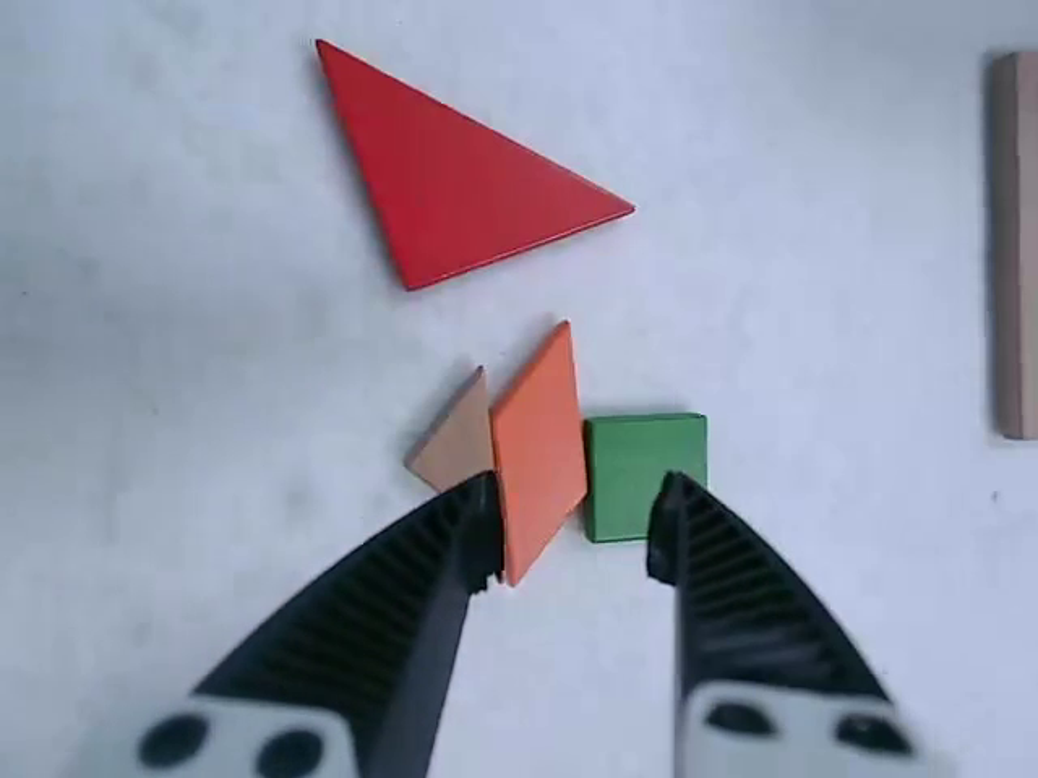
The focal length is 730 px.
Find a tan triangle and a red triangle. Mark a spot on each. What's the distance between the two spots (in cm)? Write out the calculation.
Tan triangle: at (456, 449), depth ≈ 19.8 cm
Red triangle: at (463, 198), depth ≈ 19.7 cm
Difference in the image plane ≈ 6.8 cm
Depth difference = 19.8 - 19.7 = 0.1 cm
Straight-line distance = √(difference in the image plane² + depth difference²) = √(6.8² + 0.1²) = 6.8 cm
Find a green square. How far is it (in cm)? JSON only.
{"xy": [633, 449], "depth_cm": 20.3}
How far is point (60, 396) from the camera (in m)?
0.185
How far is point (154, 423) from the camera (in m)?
0.189
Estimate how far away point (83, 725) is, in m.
0.190
